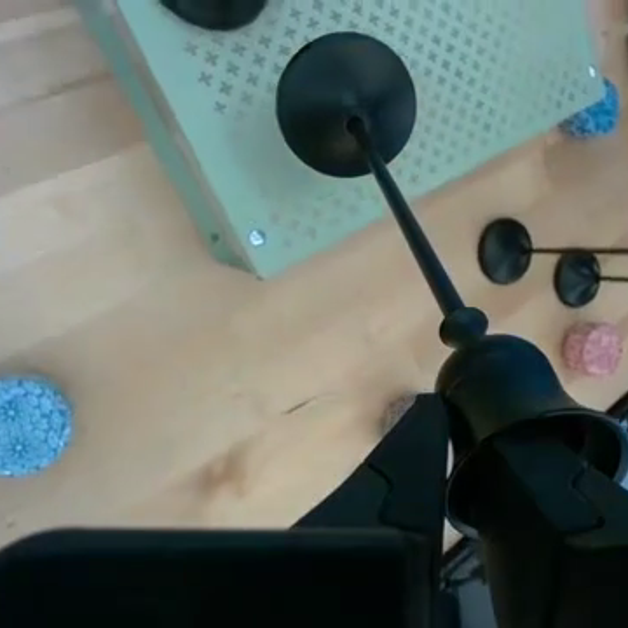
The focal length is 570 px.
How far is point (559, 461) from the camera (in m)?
0.08
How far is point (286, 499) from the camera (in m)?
0.50
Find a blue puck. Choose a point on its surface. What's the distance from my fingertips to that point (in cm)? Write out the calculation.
Where the fingertips would meet: at (453, 418), depth ≈ 11.0 cm
Blue puck: at (14, 416), depth ≈ 35.3 cm
Forward = object depth - fingertip depth = 35.3 - 11.0 = 24.3 cm
Right of the fingertips ≈ -25.4 cm
Down from the fingertips ≈ 4.2 cm
Distance = sqrt(forward^2 + right^2 + down^2) = sqrt(24.3^2 + (-25.4)^2 + 4.2^2) = 35.4 cm
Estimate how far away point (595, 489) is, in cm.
6.8
